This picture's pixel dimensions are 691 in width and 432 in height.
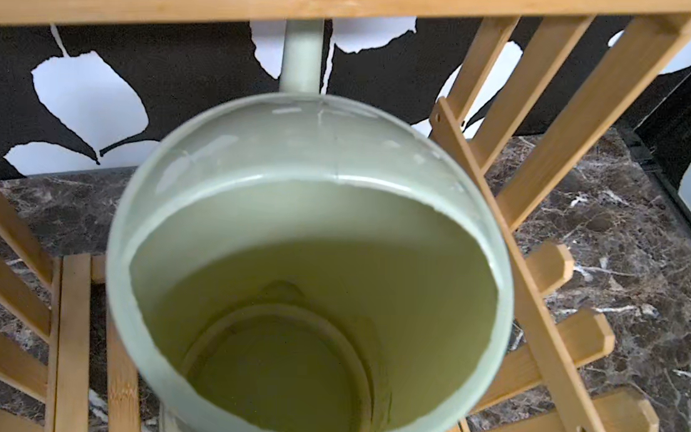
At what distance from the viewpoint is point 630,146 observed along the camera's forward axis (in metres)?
0.584

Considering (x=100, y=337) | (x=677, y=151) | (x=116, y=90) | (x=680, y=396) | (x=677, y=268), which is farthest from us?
(x=677, y=151)

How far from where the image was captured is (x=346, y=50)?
0.380 metres

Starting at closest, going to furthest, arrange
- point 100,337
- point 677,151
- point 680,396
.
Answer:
point 100,337 → point 680,396 → point 677,151

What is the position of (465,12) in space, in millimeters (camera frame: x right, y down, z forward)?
(30, -47, 112)

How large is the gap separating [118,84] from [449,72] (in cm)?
29.9

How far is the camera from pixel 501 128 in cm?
24.9

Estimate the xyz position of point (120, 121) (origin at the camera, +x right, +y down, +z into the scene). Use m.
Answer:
(-0.198, -0.076, 0.369)

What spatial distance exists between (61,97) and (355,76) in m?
0.248

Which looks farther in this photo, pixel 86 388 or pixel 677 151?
pixel 677 151

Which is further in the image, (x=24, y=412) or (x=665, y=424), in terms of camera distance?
(x=665, y=424)

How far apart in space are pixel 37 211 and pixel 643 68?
42.1cm

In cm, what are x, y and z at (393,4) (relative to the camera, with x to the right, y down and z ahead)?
(1.1, -4.6, 10.4)

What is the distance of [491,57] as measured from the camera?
25.1 centimetres

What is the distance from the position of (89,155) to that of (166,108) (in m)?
0.089

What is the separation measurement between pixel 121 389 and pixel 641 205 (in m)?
0.552

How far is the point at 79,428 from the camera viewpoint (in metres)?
0.252

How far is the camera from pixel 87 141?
375 mm

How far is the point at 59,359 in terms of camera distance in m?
0.272

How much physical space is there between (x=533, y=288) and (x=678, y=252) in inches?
13.87

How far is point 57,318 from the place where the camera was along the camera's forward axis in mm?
287

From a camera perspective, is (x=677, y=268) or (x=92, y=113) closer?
(x=92, y=113)

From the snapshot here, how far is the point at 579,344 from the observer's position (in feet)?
0.674
